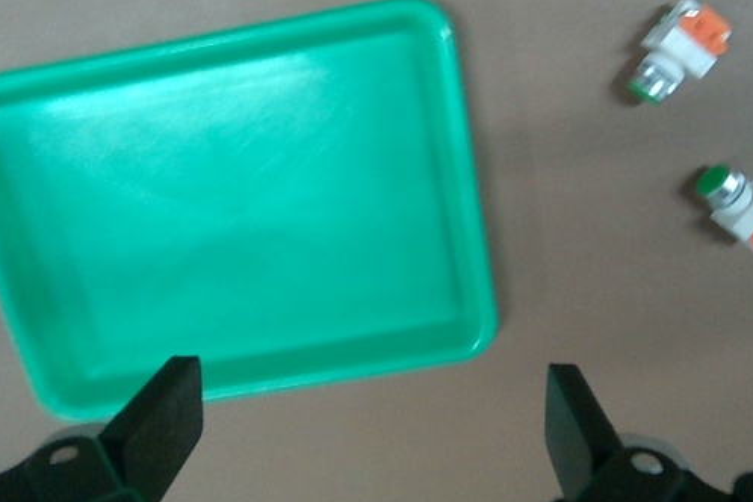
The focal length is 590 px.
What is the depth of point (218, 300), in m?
0.43
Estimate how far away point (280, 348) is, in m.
0.44
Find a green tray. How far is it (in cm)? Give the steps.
Location: (247, 198)
Endpoints: (185, 39), (252, 393)
Size in the image = √((252 − 185)² + (393 − 39)²) = 360 px
Actual size ≈ 25.0 cm
Distance = focal length × actual size ÷ size in the image = 590 × 25.0 ÷ 360 = 41.0 cm
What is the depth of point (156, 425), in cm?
12.5
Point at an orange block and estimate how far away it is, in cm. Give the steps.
Location: (706, 27)
Endpoints: (693, 15), (726, 45)
Size in the image = √((726 − 693)² + (45 − 15)²) = 45 px
Actual size ≈ 2.8 cm
Distance = focal length × actual size ÷ size in the image = 590 × 2.8 ÷ 45 = 36.7 cm
